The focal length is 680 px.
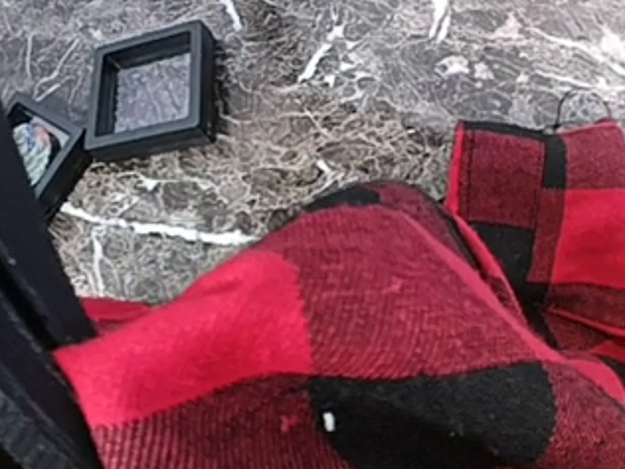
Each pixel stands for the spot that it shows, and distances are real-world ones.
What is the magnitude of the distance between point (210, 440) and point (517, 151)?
0.729ft

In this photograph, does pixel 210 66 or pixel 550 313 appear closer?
pixel 550 313

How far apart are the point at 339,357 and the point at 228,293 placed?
0.65 inches

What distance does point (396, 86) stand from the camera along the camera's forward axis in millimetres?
330

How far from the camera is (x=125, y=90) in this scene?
0.373m

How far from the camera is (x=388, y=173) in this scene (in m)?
0.316

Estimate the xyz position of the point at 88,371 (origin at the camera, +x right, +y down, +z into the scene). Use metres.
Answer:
(-0.027, 0.017, 0.078)

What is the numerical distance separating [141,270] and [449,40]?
0.195 m

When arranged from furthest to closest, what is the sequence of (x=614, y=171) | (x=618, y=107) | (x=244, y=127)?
(x=244, y=127)
(x=618, y=107)
(x=614, y=171)

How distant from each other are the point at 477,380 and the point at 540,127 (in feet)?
0.780

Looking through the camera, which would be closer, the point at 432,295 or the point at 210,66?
the point at 432,295

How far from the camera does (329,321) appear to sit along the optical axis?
0.286 ft

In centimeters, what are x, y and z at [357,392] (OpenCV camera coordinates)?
(0.6, 2.0, 8.6)

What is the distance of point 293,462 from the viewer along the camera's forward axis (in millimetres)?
84

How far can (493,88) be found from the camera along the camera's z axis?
316 millimetres

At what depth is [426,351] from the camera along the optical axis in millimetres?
90

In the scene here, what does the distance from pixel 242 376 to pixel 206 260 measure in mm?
247

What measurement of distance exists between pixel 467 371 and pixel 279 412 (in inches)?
1.06

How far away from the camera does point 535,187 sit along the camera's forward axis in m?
0.267

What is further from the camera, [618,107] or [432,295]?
[618,107]

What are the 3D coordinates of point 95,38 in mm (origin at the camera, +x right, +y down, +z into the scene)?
(-134, -124, 398)

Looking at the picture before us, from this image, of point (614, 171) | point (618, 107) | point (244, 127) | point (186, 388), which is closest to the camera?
point (186, 388)

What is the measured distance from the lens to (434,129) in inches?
12.47
